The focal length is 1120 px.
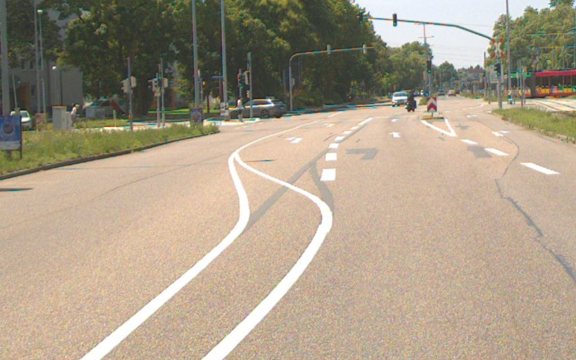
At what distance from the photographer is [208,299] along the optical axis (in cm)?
868

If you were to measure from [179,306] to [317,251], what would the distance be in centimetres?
290

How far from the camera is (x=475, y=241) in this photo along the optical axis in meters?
11.6

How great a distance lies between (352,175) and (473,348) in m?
14.3

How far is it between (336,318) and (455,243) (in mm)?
3917

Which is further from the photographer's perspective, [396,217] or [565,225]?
[396,217]

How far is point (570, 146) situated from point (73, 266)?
19894mm

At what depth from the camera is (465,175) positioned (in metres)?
20.3

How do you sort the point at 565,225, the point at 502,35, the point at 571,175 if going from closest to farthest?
1. the point at 565,225
2. the point at 571,175
3. the point at 502,35

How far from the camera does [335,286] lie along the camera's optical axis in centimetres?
910

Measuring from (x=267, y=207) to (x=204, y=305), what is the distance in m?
7.32

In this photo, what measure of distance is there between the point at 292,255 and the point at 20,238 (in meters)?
4.39

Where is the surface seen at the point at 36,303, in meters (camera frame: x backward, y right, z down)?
(-8.93, -1.89, 0.88)

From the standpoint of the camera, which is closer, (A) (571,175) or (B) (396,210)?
(B) (396,210)

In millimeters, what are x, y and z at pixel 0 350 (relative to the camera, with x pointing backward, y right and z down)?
(-7263, -1749, 989)

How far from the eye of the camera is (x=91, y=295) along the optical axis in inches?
359

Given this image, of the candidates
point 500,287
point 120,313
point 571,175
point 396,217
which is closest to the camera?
point 120,313

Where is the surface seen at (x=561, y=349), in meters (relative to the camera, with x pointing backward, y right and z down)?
(-6.63, 1.63, 0.97)

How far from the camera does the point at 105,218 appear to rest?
1569 centimetres

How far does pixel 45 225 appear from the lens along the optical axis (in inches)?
601

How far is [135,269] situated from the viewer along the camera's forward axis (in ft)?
34.3

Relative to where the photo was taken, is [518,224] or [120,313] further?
[518,224]

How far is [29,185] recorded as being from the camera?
2391cm
